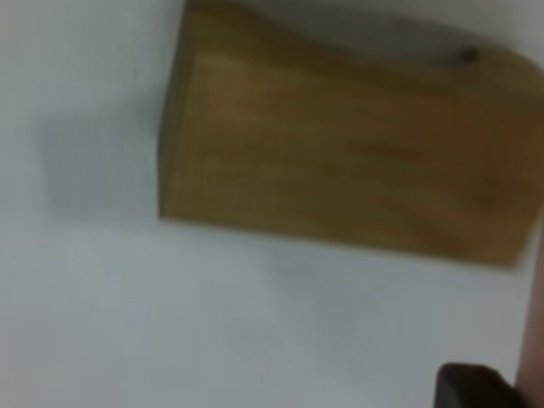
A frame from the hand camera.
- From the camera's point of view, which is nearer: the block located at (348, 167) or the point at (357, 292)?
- The block located at (348, 167).
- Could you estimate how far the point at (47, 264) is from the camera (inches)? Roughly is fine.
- 7 inches.
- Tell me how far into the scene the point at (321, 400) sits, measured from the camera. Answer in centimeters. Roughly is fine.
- 21 centimeters.
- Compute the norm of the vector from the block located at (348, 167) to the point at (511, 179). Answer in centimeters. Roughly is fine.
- 3 centimeters.
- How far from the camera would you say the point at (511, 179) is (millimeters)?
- 145 millimeters.
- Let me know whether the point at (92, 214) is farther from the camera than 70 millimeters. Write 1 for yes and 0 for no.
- 1
